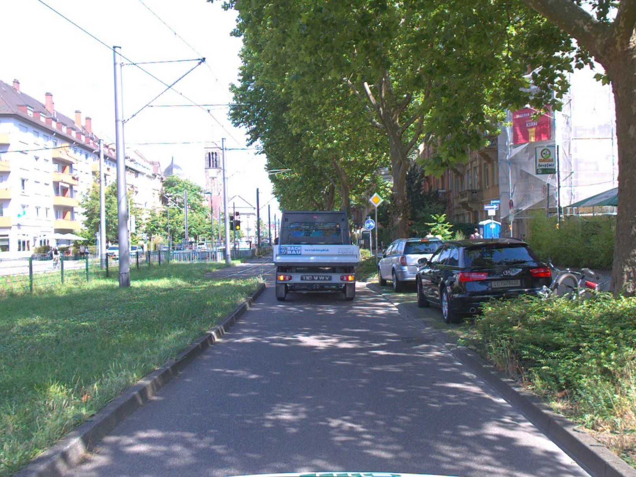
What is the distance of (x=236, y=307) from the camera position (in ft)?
46.0

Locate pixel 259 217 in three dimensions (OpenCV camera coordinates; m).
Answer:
(-6.50, -2.19, 71.05)

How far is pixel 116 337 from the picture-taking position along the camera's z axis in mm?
9797

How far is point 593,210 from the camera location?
135 feet

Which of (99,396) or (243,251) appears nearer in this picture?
(99,396)

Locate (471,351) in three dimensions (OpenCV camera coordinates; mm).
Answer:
(1997, 1397, 8371)

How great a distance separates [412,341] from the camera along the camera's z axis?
1023 cm

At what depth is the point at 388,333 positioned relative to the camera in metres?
10.8

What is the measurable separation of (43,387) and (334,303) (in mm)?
9923

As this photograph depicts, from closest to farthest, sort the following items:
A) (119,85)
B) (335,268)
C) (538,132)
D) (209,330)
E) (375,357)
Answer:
(375,357) < (209,330) < (335,268) < (119,85) < (538,132)

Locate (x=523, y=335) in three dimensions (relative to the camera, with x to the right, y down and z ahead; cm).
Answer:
(220, 99, 686)

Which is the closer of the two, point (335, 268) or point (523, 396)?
point (523, 396)

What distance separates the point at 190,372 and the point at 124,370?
2.76 feet

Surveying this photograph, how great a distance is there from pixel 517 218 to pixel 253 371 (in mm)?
41266

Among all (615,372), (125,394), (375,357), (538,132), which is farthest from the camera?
(538,132)

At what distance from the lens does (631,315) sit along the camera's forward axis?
21.3 feet

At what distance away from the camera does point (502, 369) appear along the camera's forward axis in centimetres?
700

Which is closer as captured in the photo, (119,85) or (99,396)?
(99,396)

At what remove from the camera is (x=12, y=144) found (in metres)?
70.3

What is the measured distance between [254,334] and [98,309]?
5601 millimetres

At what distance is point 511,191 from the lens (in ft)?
137

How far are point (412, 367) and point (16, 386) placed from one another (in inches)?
176

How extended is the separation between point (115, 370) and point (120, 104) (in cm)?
1518
